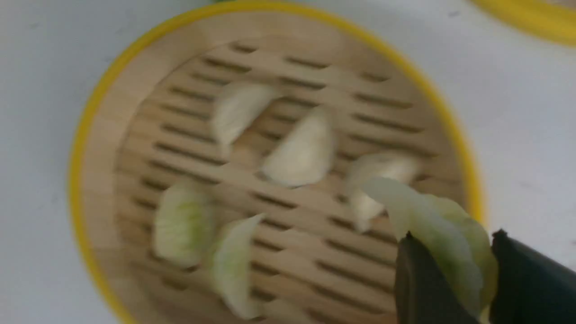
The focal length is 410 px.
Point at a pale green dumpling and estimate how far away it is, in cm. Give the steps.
Location: (185, 222)
Opposite edges: (171, 262), (198, 184)
Size in pixels = √((198 - 171)² + (262 - 184)²) = 83 px
Physical size ≈ 4.8 cm
Distance = focal length · physical size / size in pixels = 410 · 4.8 / 83 = 23.7 cm
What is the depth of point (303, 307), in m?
0.228
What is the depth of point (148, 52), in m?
0.245
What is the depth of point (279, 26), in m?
0.259
